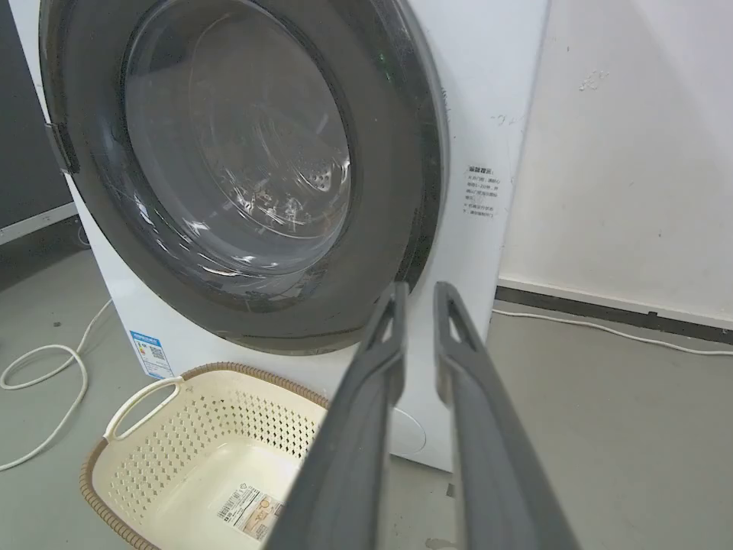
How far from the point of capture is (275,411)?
60.5 cm

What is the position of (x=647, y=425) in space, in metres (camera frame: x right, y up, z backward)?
(0.528, -0.285, -0.639)

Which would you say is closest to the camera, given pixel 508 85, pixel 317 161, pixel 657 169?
pixel 508 85

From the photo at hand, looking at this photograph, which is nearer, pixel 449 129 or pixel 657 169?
pixel 449 129

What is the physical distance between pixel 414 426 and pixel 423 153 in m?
0.396

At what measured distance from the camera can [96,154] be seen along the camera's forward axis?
48.7 cm

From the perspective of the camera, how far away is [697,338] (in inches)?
31.81

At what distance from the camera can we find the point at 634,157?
0.710m

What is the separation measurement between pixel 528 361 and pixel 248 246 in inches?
24.72

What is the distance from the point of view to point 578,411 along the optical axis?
26.73 inches

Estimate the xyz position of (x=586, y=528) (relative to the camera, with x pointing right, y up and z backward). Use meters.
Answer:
(0.319, -0.374, -0.503)

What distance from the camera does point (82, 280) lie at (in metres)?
1.139

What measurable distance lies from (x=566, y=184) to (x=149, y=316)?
33.79 inches

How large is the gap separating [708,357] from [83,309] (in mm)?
1539

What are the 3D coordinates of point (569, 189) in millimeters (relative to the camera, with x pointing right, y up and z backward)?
(454, 192, -790)

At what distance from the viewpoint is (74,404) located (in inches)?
29.53

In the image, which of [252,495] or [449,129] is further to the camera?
[252,495]

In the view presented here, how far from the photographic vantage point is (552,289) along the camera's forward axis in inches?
35.83

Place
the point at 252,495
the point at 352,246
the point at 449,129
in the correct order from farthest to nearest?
1. the point at 252,495
2. the point at 352,246
3. the point at 449,129

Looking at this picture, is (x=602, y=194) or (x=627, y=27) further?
(x=602, y=194)

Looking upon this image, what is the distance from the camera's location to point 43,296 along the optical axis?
1078 mm

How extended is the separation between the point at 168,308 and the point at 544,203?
2.558 feet

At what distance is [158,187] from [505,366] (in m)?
0.705
